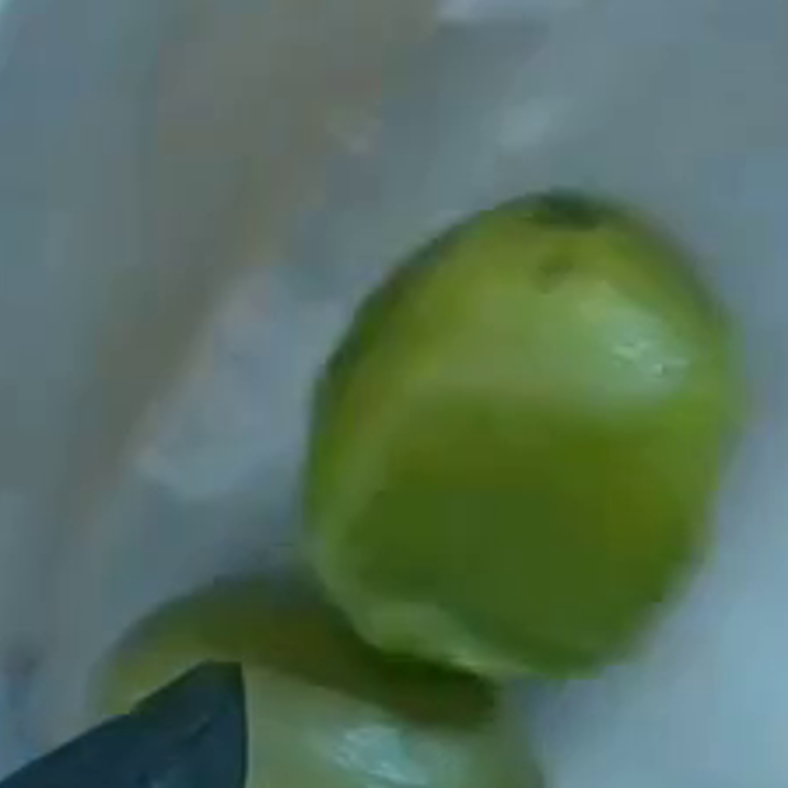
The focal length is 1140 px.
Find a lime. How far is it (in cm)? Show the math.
Location: (534, 383)
Edge pixels: (452, 663), (592, 200)
Size in the image = sqrt((592 - 452)**2 + (663 - 200)**2) = 484 px
Real size ~ 5.8 cm
Depth = focal length * real size / size in the image = 1140 * 5.8 / 484 = 13.7 cm
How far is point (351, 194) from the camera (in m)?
0.15
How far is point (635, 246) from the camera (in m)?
0.13
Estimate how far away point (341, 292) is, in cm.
15.7
